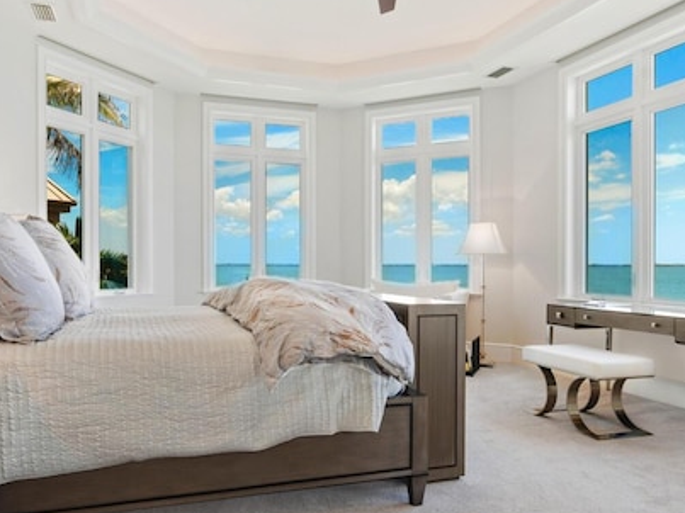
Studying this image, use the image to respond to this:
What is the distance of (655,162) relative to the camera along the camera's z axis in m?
4.43

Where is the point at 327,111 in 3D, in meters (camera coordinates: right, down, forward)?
(-0.19, -1.69, 6.57)

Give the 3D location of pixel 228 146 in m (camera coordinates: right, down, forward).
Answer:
(-1.28, -1.22, 6.24)

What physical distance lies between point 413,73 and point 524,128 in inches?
48.6

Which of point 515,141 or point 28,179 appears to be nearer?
point 28,179

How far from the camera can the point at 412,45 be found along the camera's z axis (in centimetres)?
576

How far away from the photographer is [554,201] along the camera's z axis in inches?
209

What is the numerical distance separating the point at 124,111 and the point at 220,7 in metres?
1.51

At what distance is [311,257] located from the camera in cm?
651

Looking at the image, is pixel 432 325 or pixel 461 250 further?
pixel 461 250

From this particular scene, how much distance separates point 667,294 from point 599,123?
1560 millimetres

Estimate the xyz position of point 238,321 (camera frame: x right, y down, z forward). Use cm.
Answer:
(-43, 27, 232)

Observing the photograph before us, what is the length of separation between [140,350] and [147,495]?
0.49 m

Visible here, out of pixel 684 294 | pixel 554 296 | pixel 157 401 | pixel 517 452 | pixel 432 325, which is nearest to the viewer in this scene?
pixel 157 401

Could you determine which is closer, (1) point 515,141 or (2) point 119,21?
(2) point 119,21

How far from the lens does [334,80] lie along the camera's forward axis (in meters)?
6.13

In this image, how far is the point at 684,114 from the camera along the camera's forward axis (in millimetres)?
4209

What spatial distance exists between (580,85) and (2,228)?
15.9 ft

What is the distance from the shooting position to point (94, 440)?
68.6 inches

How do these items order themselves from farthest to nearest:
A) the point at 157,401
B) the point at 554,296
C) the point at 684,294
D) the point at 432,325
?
the point at 554,296 > the point at 684,294 > the point at 432,325 > the point at 157,401

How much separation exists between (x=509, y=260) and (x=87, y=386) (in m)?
4.85

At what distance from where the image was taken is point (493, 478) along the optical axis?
8.30 feet

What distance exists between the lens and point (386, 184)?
6564 mm
